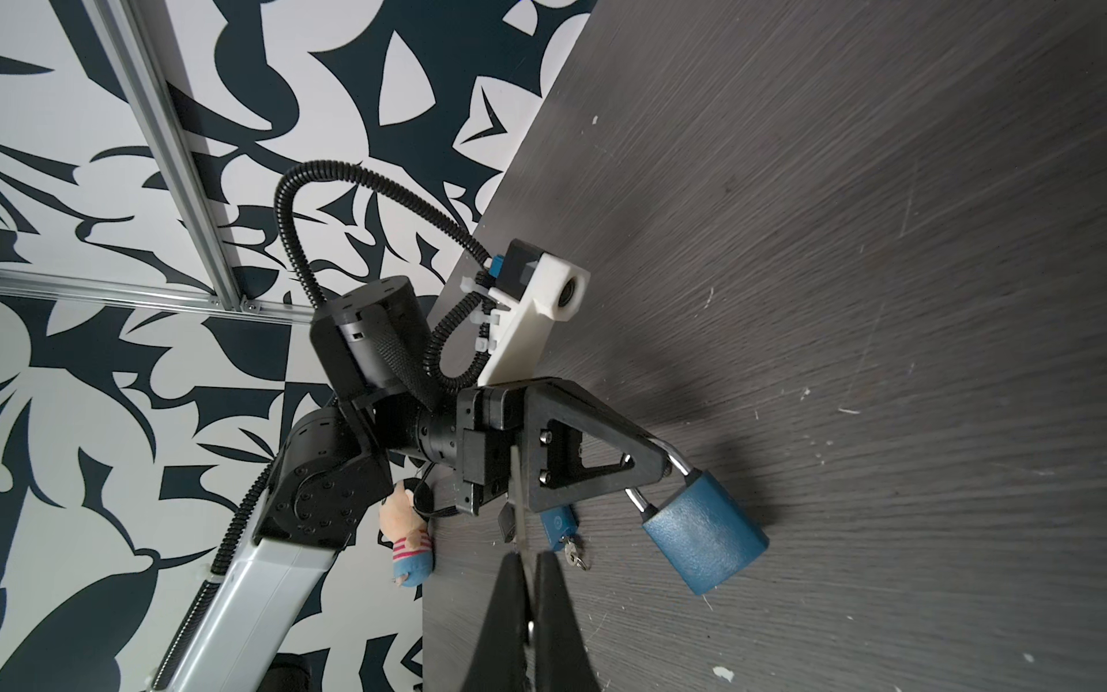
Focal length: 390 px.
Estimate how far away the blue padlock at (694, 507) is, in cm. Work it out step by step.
Actual size ≈ 4.4 cm
Edges: (653, 540), (721, 486)
Size in the image = √((721 - 653)² + (540 - 486)²) = 87 px
Distance = focal length × actual size / size in the image = 390 × 4.4 / 87 = 19.7 cm
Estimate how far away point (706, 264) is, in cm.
23.4
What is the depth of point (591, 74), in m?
0.364
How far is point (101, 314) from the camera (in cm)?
75.6
